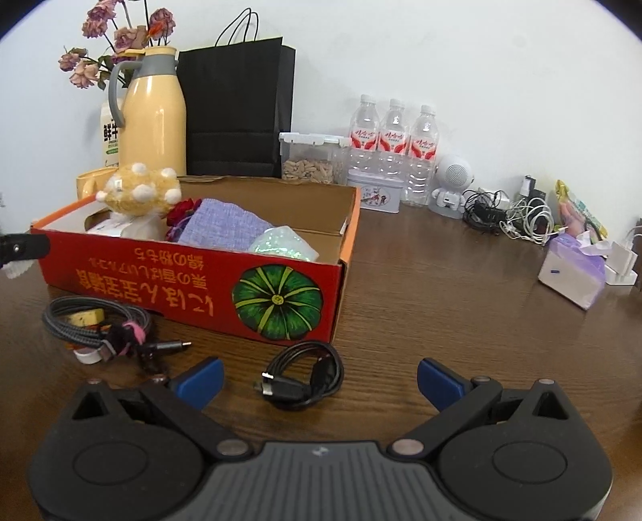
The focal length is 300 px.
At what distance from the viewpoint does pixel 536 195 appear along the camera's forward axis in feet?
1.735

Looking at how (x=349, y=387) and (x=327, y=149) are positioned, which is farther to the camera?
(x=327, y=149)

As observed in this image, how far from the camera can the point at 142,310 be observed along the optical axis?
202 millimetres

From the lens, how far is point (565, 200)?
0.522m

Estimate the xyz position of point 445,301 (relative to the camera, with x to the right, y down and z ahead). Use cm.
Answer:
(12.6, 1.2, 28.5)

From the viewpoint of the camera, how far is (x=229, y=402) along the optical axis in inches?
6.44

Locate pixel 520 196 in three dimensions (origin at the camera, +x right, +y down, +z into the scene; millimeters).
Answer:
(460, -214, 558)

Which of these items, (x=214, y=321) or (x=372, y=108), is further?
(x=372, y=108)

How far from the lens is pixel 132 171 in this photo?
247 mm

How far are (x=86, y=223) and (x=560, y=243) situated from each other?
0.627 meters

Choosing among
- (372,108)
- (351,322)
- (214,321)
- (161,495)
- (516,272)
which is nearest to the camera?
(161,495)

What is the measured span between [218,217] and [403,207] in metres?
0.415

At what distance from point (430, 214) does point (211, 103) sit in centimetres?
50.7

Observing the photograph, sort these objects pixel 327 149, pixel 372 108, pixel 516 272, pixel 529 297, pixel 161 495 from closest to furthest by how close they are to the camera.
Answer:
pixel 161 495, pixel 529 297, pixel 516 272, pixel 327 149, pixel 372 108

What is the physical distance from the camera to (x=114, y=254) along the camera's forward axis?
18.7 cm

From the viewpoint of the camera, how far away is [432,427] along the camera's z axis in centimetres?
6.4

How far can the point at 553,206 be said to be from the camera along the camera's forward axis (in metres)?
0.557

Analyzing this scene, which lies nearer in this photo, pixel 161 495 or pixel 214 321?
pixel 161 495

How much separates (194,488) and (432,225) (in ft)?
1.759

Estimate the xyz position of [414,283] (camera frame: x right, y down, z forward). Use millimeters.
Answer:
(100, -6, 310)

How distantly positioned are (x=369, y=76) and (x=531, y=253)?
49.2cm

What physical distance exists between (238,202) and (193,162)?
28.1 cm

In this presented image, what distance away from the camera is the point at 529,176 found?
552 millimetres
